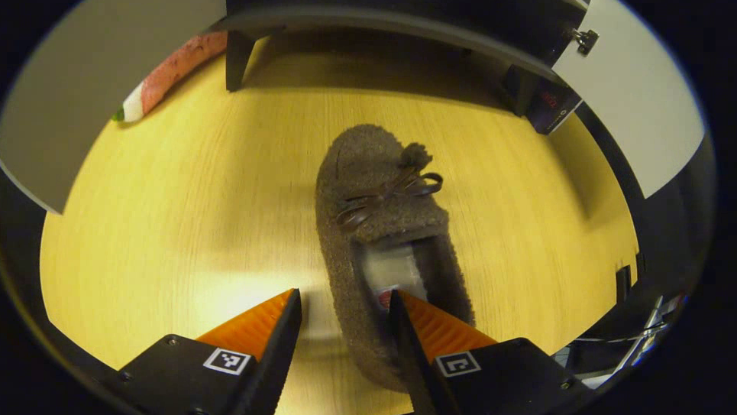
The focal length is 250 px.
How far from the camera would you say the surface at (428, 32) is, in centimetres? Looks like 18.8 centimetres.
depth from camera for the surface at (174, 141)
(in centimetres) The surface at (174, 141) sits about 21.9 centimetres away.
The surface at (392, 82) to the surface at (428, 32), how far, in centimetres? It's about 13.8 centimetres.
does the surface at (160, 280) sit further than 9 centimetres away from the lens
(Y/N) Y.
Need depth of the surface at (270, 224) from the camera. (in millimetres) Close to 203 millimetres.
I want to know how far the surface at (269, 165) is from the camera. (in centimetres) 22.8 centimetres.
